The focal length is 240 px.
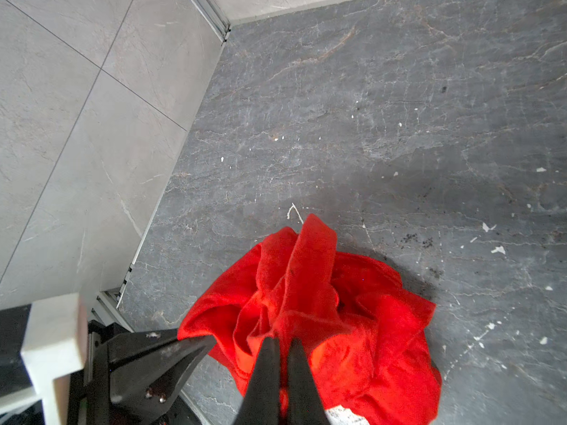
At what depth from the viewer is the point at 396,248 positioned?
29.6 cm

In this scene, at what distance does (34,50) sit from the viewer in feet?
1.33

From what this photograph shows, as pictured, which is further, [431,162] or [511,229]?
[431,162]

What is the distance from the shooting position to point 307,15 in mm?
480

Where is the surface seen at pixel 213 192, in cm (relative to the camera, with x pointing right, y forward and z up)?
(-14.3, 48.1, 3.7)

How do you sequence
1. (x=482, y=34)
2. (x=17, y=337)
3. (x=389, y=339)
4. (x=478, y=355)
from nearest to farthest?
(x=17, y=337)
(x=389, y=339)
(x=478, y=355)
(x=482, y=34)

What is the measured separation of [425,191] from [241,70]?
459mm

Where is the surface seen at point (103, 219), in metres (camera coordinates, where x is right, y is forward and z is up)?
(-0.421, 0.554, -0.014)

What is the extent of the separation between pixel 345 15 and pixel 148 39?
432mm

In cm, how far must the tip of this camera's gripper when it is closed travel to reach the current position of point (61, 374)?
13.1

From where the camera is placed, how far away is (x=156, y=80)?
0.57m

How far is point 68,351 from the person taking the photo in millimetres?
128

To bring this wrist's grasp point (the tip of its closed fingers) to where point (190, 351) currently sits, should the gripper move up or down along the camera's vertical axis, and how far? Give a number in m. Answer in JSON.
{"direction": "down", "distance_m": 0.057}

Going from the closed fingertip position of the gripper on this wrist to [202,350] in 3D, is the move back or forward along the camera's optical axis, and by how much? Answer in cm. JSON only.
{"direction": "forward", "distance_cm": 10.9}

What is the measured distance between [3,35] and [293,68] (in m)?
0.47

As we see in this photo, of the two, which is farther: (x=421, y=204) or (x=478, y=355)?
(x=421, y=204)

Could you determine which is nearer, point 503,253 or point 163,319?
point 503,253

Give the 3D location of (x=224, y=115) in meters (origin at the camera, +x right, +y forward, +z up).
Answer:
(-0.132, 0.526, 0.201)

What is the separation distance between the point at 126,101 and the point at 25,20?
173mm

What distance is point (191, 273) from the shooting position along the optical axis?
0.45 metres

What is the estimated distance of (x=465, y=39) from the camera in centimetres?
32.0

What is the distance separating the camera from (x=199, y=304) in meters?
0.19

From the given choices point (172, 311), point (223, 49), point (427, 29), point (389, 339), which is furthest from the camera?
point (223, 49)

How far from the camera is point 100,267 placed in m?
0.57

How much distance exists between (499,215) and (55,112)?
710 millimetres

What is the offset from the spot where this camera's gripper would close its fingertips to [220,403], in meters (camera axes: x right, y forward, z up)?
(-0.092, 0.259, -0.215)

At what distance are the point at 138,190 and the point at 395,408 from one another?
2.105 feet
